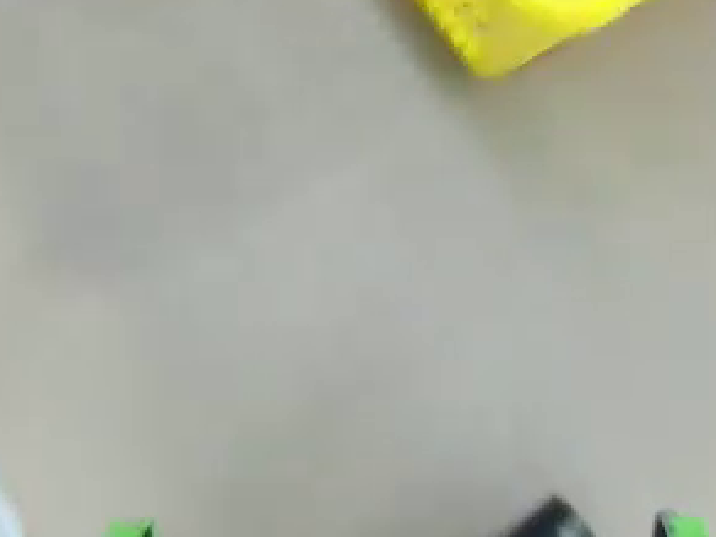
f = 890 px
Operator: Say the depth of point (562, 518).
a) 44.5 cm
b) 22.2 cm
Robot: a)
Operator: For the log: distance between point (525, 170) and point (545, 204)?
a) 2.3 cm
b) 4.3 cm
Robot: a)
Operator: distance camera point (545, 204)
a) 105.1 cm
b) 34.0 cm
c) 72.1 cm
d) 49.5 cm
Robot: d)
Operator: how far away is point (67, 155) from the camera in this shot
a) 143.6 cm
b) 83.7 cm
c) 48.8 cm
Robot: c)
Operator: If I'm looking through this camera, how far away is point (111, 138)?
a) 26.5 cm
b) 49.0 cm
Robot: b)
